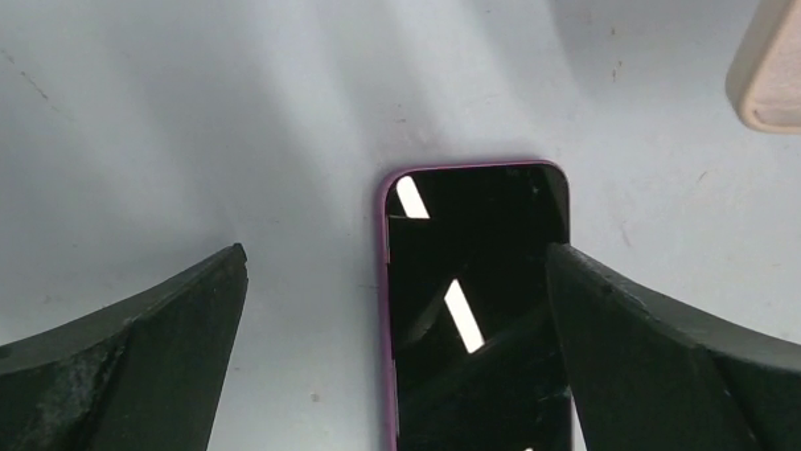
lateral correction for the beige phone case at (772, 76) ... Right
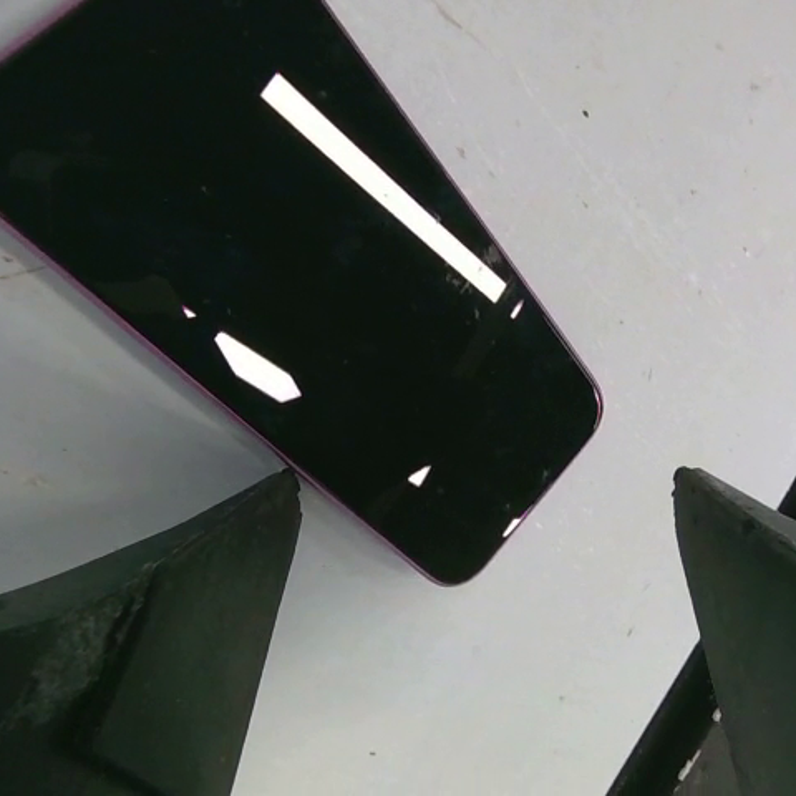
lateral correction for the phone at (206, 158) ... Left
